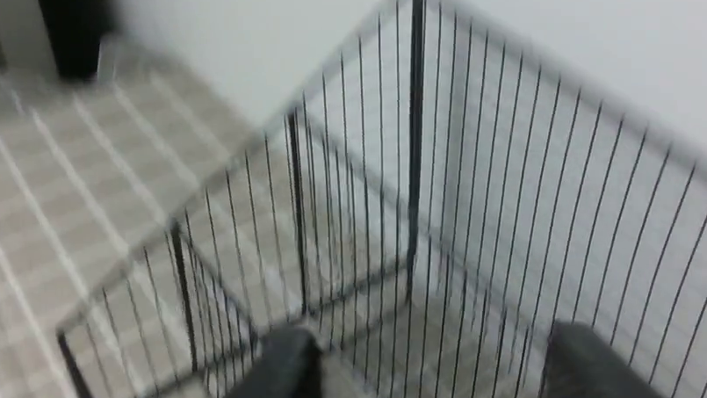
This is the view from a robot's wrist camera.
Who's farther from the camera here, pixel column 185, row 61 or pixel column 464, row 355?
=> pixel column 185, row 61
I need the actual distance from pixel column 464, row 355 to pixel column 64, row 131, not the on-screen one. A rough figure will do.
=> about 423 mm
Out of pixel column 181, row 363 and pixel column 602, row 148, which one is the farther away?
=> pixel column 181, row 363
